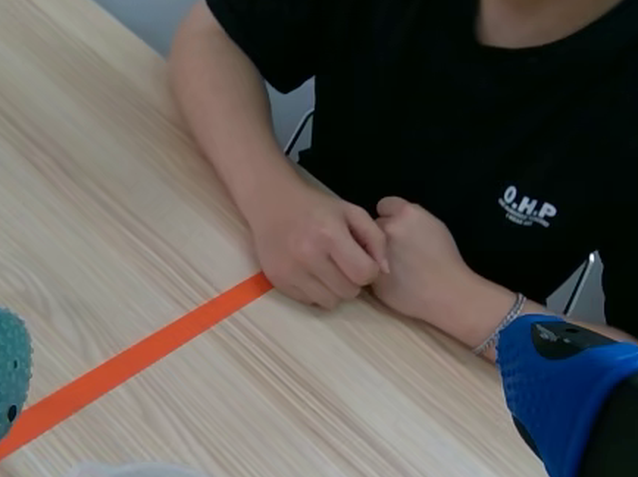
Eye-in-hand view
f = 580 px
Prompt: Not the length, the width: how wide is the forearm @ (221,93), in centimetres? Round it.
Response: 8 centimetres

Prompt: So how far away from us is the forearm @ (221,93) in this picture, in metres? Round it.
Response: 0.54 metres

